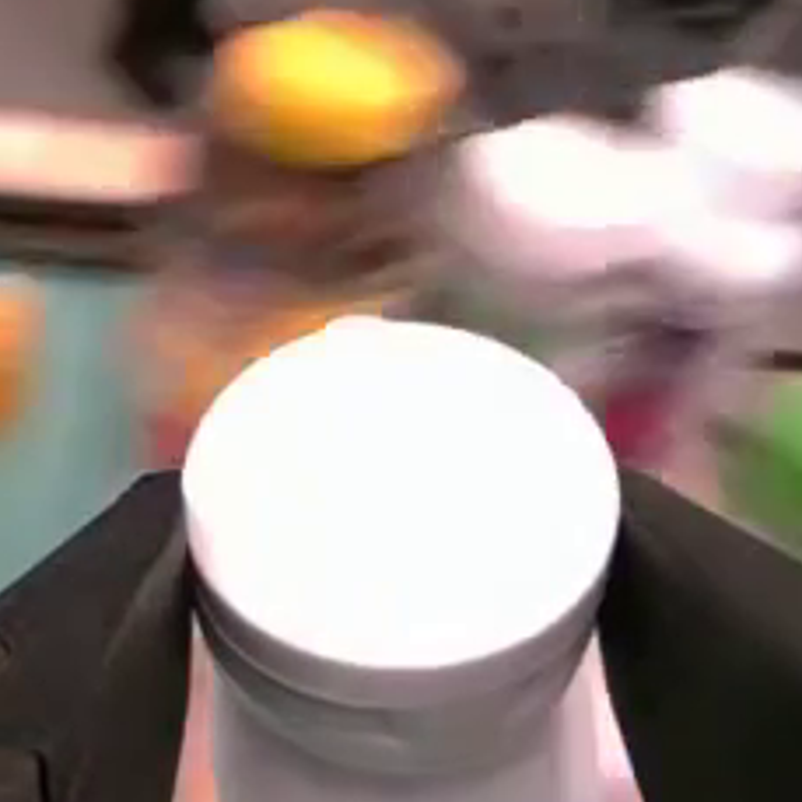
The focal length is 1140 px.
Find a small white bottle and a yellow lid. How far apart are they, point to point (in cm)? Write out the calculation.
Small white bottle: at (397, 467), depth ~ 9.6 cm
Yellow lid: at (334, 82), depth ~ 27.6 cm
Offset across the image ~ 7.1 cm
Depth offset = 27.6 - 9.6 = 18.0 cm
Distance = sqrt(offset across the image**2 + depth offset**2) = sqrt(7.1**2 + 18.0**2) = 19.3 cm
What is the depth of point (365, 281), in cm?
28.6
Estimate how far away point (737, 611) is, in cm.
7.5
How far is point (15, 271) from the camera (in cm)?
63.6
